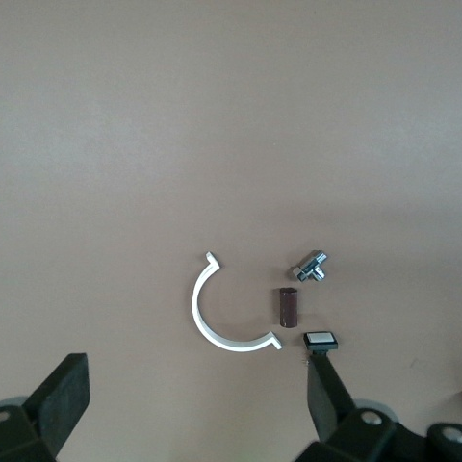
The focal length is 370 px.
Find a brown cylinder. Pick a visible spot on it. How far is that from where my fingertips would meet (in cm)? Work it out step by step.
Where the fingertips would meet: pixel (198, 376), depth ≈ 16.4 cm
Brown cylinder: pixel (288, 295), depth ≈ 60.5 cm
Ahead = object depth - fingertip depth = 60.5 - 16.4 = 44.1 cm
Right of the fingertips ≈ 11.8 cm
Down from the fingertips ≈ 3.6 cm
Total distance = sqrt(ahead^2 + right^2 + down^2) = sqrt(44.1^2 + 11.8^2 + 3.6^2) = 45.8 cm
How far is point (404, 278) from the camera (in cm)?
63.0
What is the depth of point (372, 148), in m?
0.59
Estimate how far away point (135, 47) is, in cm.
56.5
